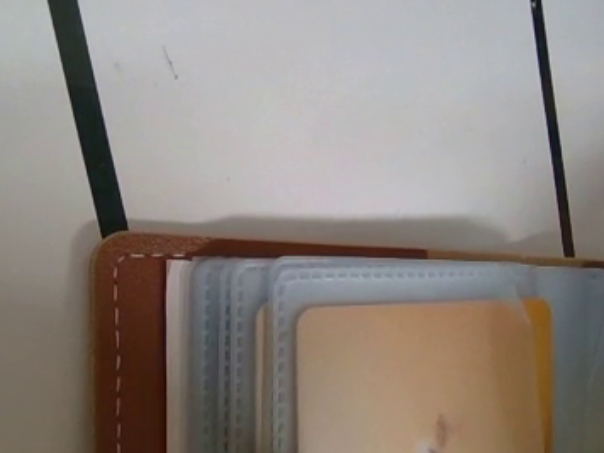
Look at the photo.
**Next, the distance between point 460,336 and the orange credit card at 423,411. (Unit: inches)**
0.6 inches

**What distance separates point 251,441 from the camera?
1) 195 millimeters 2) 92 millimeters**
2)

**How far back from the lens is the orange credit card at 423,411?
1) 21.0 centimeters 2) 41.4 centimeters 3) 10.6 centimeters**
3)

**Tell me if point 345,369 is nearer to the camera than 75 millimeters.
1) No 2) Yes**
1)

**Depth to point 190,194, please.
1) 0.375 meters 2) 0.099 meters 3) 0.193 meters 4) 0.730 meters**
2)

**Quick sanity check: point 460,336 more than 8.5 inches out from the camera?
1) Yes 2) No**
2)

